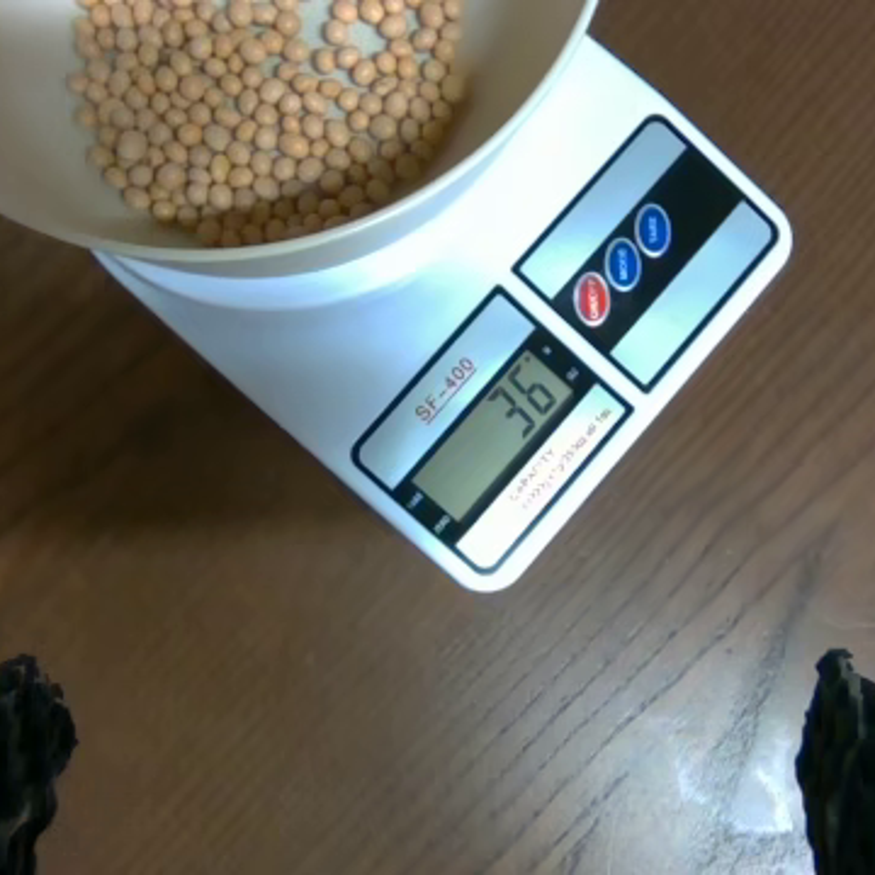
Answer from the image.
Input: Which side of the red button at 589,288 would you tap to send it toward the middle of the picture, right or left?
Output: right
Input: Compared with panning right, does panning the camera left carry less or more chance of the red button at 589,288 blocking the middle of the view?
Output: less
